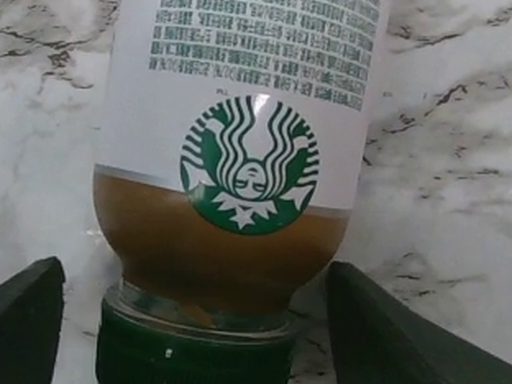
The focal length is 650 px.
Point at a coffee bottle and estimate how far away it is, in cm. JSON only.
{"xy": [253, 18], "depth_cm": 10.4}
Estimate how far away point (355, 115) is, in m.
0.115
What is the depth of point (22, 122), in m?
0.173
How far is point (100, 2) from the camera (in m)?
0.166
